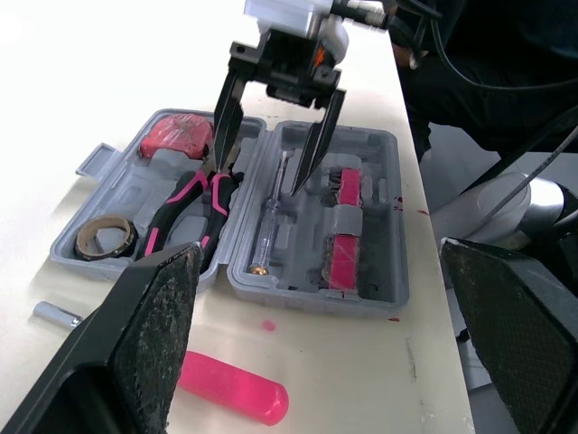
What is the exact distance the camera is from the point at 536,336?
0.064 m

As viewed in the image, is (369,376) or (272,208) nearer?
(369,376)

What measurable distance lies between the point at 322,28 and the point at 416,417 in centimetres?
20.7

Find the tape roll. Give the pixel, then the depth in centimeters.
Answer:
(107, 237), 25.0 centimeters

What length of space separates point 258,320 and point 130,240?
105 mm

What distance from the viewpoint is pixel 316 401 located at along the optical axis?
188 millimetres

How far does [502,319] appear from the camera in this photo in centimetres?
7.5

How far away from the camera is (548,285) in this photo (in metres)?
0.068

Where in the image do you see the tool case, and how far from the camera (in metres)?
[370, 294], 0.231 metres

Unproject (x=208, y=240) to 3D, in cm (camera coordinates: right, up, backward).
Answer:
(-5.6, -1.4, -24.2)

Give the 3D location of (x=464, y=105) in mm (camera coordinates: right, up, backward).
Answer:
(418, 278, -847)

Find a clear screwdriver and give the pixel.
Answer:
(269, 226)

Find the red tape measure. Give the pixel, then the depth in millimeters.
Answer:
(177, 136), 323 millimeters

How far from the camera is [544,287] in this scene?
0.067m

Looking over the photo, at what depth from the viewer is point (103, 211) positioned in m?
0.270

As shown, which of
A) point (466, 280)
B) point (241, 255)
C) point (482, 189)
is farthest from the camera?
point (482, 189)

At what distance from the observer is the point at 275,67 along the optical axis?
22.0 centimetres

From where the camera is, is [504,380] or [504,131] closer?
[504,380]

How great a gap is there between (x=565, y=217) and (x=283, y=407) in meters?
0.362

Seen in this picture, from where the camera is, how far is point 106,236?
9.88 inches

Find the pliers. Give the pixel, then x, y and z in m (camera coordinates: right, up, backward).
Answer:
[170, 210], at (-0.089, 0.008, -0.261)

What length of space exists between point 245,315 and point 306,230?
3.16 inches
